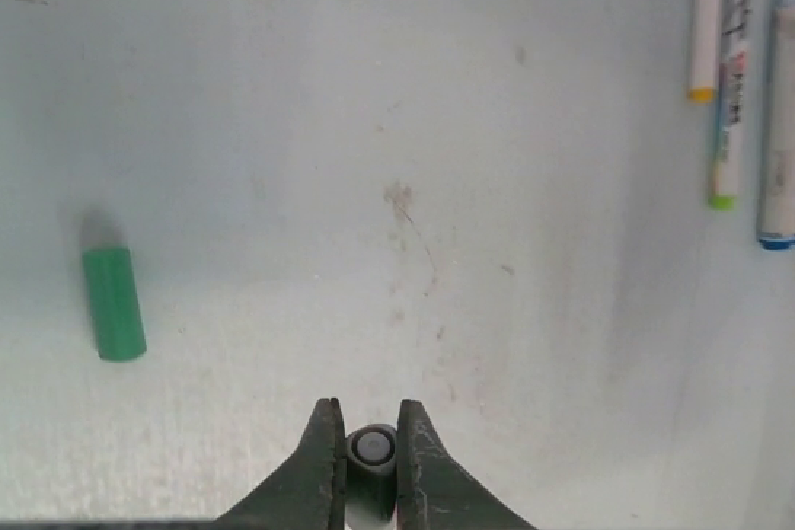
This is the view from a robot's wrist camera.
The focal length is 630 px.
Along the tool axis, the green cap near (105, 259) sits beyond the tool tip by 0.041m.
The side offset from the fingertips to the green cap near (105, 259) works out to 0.072m to the left.
